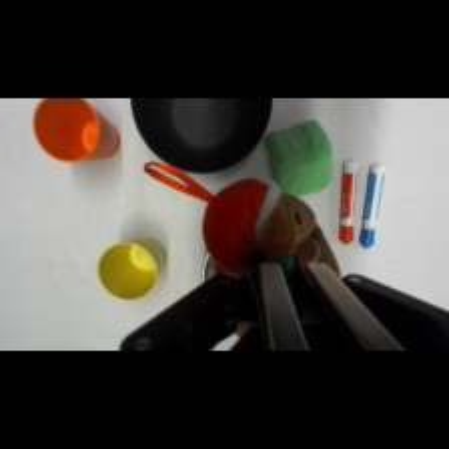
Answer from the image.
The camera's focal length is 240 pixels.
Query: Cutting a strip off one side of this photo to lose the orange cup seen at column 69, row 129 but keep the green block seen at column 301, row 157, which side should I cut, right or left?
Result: left
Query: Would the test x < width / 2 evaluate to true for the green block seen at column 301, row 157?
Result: no
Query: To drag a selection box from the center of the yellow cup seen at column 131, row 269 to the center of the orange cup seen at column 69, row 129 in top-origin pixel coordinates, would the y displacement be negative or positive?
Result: negative
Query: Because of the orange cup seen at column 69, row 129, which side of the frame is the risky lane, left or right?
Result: left
